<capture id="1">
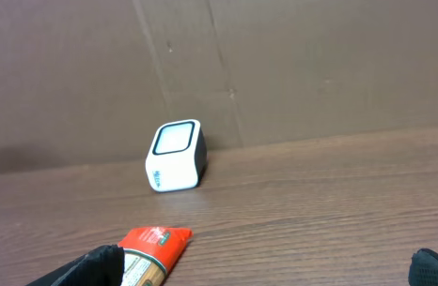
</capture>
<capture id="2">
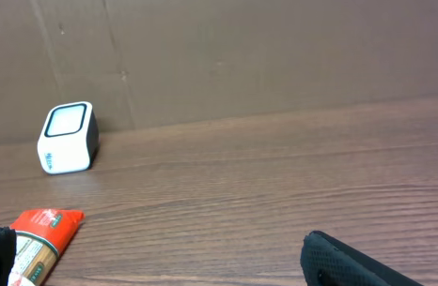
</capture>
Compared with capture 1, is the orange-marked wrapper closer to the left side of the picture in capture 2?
Yes
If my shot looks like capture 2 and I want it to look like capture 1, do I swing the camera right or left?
Left
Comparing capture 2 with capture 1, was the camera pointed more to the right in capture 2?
Yes
